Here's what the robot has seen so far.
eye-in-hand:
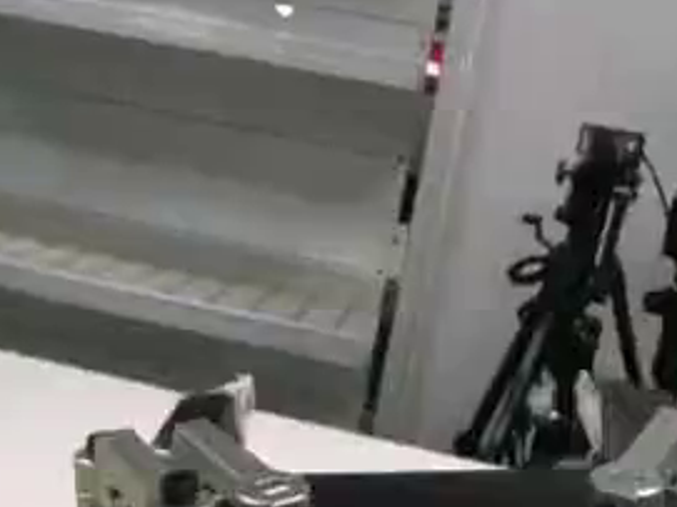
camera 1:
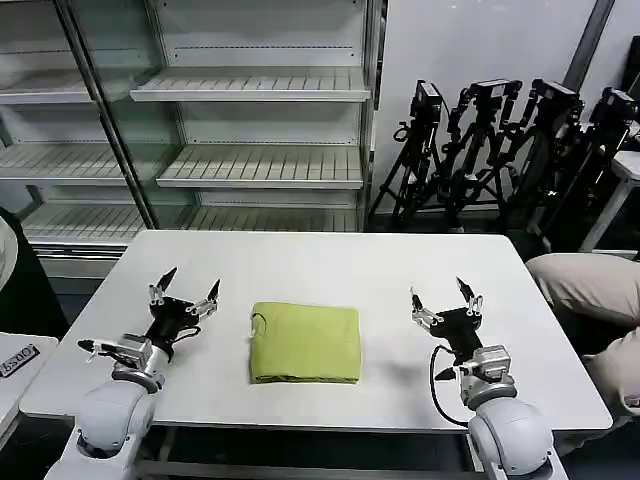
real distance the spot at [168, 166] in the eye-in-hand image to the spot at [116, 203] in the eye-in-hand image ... 12 centimetres
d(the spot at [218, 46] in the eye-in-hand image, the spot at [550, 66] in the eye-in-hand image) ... 69 centimetres
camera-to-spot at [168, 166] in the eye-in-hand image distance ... 150 centimetres
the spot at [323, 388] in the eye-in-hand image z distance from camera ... 146 centimetres
